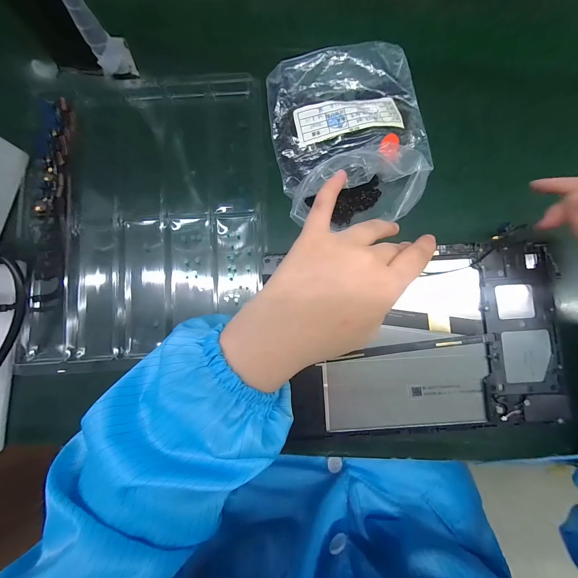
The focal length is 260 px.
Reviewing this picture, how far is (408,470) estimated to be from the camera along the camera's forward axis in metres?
0.335

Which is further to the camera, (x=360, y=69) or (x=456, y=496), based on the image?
(x=456, y=496)

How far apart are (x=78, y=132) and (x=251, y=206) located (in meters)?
0.181

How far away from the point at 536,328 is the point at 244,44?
0.553m

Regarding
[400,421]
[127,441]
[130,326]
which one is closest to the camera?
[127,441]

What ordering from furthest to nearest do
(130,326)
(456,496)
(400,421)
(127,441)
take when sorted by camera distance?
(456,496) > (130,326) > (400,421) > (127,441)

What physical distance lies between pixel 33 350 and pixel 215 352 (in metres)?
0.212

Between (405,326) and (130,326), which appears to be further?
(130,326)

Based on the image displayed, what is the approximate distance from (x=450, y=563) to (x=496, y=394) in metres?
0.141

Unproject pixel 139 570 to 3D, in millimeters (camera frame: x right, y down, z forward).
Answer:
(-89, 167, 154)

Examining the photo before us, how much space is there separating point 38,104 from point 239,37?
1.053 feet

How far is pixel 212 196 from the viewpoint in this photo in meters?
0.240

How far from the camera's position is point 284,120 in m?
0.244

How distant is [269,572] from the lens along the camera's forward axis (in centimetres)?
23.3

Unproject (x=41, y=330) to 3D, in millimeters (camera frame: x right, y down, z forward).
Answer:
(-232, 39, 243)

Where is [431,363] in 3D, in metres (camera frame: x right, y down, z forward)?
(0.120, 0.062, 0.218)

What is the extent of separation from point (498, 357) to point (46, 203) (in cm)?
41.3

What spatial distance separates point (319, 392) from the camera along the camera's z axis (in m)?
0.204

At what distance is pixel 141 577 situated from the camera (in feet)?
0.500

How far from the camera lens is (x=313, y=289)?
14.1 cm

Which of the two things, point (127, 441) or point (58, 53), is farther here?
point (58, 53)

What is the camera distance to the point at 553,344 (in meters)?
0.213

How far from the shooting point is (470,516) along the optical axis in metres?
0.326
